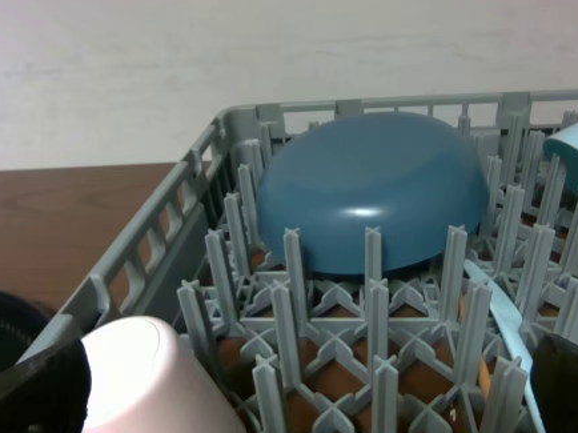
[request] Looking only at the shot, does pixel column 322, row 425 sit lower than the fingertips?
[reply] yes
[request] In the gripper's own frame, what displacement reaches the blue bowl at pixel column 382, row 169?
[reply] right: 5.1 cm, down: 3.1 cm and forward: 23.2 cm
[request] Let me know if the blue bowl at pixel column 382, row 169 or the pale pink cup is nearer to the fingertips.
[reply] the pale pink cup
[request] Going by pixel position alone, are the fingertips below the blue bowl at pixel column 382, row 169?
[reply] yes
